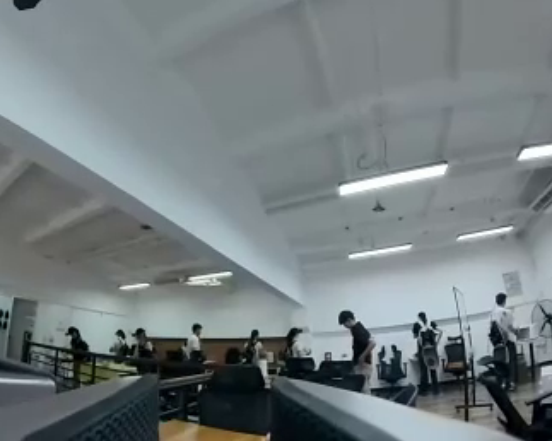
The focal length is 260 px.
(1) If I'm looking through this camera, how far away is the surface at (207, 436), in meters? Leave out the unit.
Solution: 1.03
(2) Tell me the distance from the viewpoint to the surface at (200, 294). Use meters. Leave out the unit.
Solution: 6.15
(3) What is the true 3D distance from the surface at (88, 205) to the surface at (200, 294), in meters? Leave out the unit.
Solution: 3.54
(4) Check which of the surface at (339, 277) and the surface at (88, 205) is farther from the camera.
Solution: surface at (339, 277)
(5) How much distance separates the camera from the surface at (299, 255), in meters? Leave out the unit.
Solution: 5.95
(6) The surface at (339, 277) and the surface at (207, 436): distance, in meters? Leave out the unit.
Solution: 5.32
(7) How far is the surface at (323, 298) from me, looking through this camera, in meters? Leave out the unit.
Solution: 5.93
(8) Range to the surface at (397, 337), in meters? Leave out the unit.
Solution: 5.20
